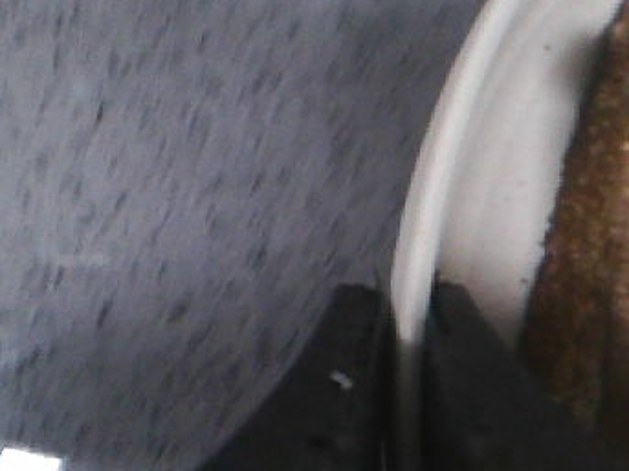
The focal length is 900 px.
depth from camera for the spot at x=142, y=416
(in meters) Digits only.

0.185

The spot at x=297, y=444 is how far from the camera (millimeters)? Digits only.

83

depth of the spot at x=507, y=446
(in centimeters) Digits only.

8.0

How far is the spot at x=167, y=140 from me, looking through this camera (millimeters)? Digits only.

185

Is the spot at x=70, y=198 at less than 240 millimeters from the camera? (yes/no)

yes

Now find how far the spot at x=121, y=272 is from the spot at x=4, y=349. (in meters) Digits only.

0.025

